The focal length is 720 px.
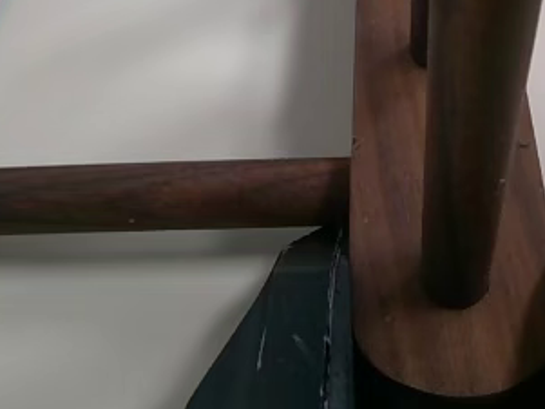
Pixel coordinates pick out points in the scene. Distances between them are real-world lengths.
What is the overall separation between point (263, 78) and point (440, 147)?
0.070 meters

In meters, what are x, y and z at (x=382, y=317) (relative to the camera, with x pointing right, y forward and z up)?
(0.012, 0.079, -0.013)

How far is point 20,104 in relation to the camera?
0.140 metres

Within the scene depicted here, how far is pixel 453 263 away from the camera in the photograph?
7.3 cm

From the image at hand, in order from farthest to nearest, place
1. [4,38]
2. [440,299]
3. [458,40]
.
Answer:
[4,38] > [440,299] > [458,40]

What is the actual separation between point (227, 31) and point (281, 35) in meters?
0.011

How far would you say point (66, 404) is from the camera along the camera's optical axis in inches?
3.87

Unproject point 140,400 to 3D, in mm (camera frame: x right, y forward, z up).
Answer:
(-17, 97, -25)

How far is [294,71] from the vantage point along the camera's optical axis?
13.0 cm

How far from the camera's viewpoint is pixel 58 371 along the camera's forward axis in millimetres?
102

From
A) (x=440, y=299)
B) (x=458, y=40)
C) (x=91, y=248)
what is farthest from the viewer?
(x=91, y=248)

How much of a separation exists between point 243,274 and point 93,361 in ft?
0.075

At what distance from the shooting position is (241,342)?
0.233 feet

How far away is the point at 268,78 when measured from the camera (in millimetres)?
130

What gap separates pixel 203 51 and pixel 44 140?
0.032 m

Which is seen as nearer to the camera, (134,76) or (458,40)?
(458,40)

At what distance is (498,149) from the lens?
0.062m

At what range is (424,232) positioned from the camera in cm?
7.5

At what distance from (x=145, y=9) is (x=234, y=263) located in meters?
0.069

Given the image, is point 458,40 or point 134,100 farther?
point 134,100

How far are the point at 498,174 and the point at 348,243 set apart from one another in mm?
26

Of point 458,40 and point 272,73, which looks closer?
point 458,40

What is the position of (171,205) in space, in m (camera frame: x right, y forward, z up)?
(-0.013, 0.098, 0.000)
